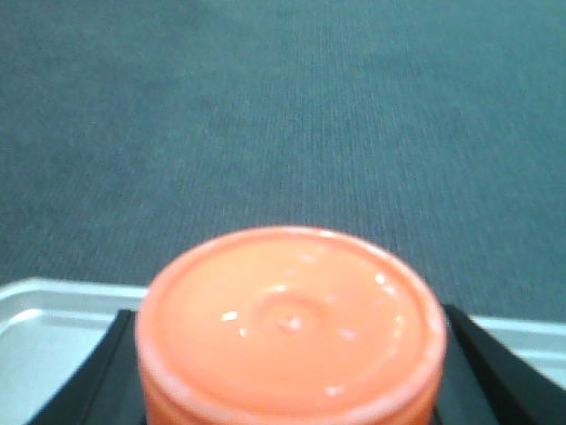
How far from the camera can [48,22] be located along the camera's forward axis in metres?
0.344

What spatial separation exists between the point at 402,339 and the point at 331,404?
1.5 centimetres

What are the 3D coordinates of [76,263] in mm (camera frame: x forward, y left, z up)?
(193, 74, -18)

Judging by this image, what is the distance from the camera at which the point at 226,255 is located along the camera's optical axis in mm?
92

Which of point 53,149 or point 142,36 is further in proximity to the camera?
point 142,36

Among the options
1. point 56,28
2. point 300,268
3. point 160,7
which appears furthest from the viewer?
point 160,7

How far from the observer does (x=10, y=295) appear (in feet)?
0.559

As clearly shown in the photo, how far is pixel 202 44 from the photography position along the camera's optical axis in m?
0.337

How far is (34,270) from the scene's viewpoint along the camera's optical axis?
0.189m

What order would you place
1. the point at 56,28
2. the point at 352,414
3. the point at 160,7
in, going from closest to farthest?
the point at 352,414 → the point at 56,28 → the point at 160,7

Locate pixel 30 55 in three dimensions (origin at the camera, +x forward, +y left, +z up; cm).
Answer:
(30.8, 14.6, 9.1)

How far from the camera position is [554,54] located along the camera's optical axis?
1.193 ft

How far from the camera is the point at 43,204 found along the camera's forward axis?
215 millimetres

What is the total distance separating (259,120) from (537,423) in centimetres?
22.3

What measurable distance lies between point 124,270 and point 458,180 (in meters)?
0.153

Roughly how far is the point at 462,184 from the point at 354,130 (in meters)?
0.061

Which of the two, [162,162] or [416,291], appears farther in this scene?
[162,162]

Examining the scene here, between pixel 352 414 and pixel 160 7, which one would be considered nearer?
pixel 352 414

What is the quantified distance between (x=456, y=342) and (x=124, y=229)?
0.146m

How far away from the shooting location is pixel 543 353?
17.8cm

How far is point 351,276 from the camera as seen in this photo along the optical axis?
0.089 m

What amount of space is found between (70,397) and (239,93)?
0.234 m

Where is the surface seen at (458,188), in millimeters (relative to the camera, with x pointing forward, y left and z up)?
(244, -80, 11)
